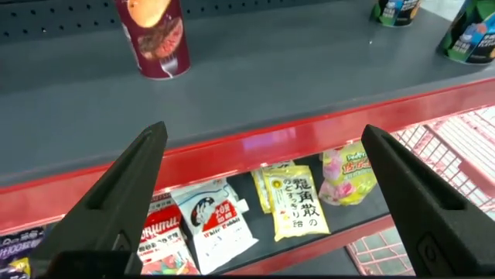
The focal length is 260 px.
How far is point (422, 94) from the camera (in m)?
0.29
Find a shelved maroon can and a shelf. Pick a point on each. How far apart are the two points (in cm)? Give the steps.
Shelved maroon can: pixel (158, 39), depth ~ 27.6 cm
Shelf: pixel (270, 143), depth ~ 25.5 cm
Difference in the image plane ~ 16.5 cm
Depth difference = 27.6 - 25.5 = 2.1 cm
Total distance = sqrt(difference in the image plane**2 + depth difference**2) = sqrt(16.5**2 + 2.1**2) = 16.6 cm
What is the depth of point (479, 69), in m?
0.32
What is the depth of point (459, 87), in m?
0.31
